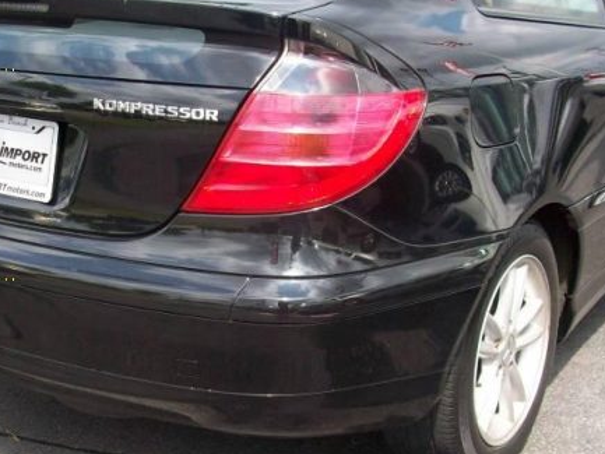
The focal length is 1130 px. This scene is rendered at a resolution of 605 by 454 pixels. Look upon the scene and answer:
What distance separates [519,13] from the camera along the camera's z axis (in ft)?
10.2

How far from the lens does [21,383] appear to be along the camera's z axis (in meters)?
2.76

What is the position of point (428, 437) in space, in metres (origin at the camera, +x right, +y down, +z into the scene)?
(0.31, 0.52, 2.81)

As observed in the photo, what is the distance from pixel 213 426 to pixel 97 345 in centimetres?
32

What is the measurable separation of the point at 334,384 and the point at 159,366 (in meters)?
0.39

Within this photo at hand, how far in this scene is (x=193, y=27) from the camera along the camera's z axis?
248 cm

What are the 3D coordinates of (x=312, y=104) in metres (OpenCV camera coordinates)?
(0.02, -0.26, 2.38)

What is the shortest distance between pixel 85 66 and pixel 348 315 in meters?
0.80

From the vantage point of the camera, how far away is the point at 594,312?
4.28 meters

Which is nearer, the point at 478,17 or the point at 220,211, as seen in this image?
the point at 220,211

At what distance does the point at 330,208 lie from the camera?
2.40 meters

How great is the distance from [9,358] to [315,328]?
0.80 metres

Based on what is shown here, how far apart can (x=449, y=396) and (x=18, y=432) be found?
4.15ft

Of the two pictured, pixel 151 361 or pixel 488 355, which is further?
pixel 488 355

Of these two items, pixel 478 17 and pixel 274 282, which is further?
pixel 478 17

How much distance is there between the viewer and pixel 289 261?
2398mm

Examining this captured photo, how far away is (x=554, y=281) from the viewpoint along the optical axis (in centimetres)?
316

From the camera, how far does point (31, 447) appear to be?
124 inches

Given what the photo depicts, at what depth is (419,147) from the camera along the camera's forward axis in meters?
2.52

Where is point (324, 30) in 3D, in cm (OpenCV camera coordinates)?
(5, -42, 244)

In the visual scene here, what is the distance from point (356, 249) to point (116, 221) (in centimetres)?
54
